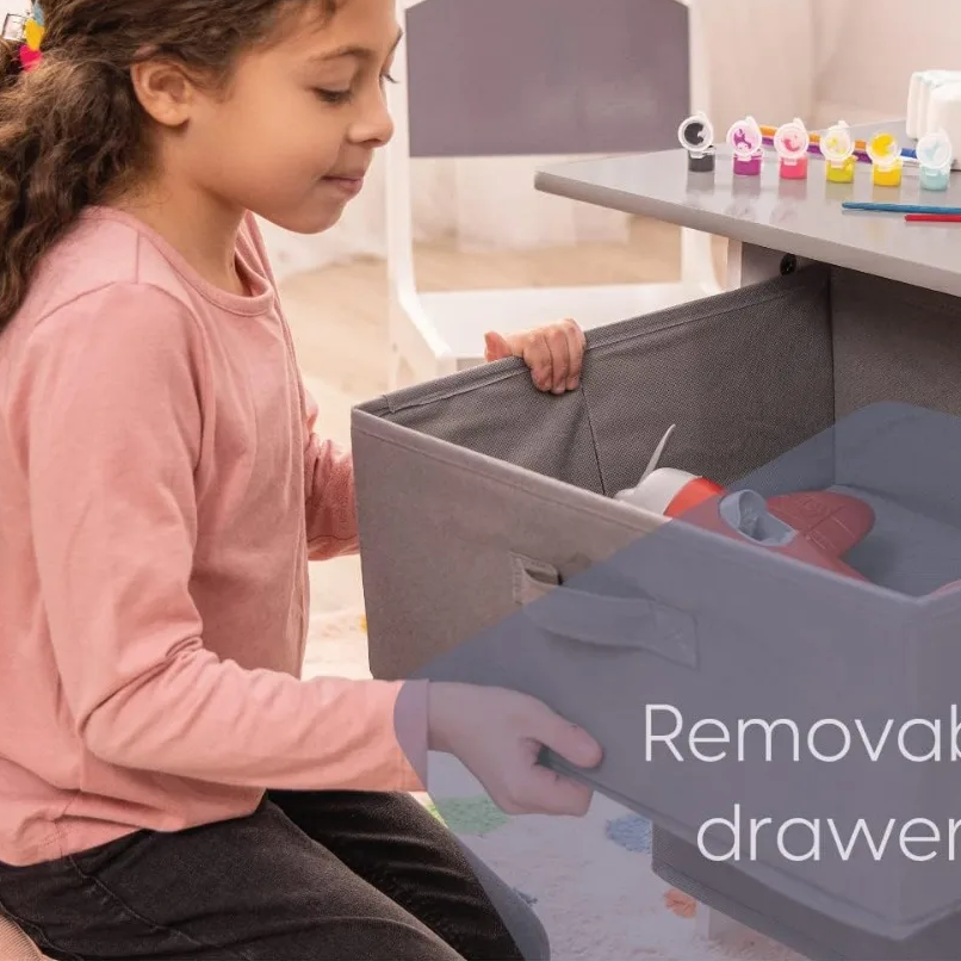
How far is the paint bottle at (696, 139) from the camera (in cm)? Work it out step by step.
Edge pixels: (694, 113), (698, 172)
True size ≈ 4.4 cm
Apparent size = √((698 − 694)² + (172 − 113)²) = 59 px
Focal length ≈ 3000 px
Depth = focal length × true size / apparent size = 3000 × 4.4 / 59 = 223.7 cm
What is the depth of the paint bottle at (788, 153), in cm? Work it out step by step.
Edge pixels: (794, 119), (794, 180)
True size ≈ 4.5 cm
Apparent size = 180 − 119 = 61 px
Depth = focal length × true size / apparent size = 3000 × 4.5 / 61 = 221.3 cm
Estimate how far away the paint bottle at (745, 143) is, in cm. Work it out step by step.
Edge pixels: (746, 116), (751, 176)
True size ≈ 4.5 cm
Apparent size = √((751 − 746)² + (176 − 116)²) = 60 px
Depth = focal length × true size / apparent size = 3000 × 4.5 / 60 = 225.0 cm
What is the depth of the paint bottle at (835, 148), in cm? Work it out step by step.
Edge pixels: (837, 122), (849, 183)
True size ≈ 4.6 cm
Apparent size = √((849 − 837)² + (183 − 122)²) = 62 px
Depth = focal length × true size / apparent size = 3000 × 4.6 / 62 = 222.6 cm
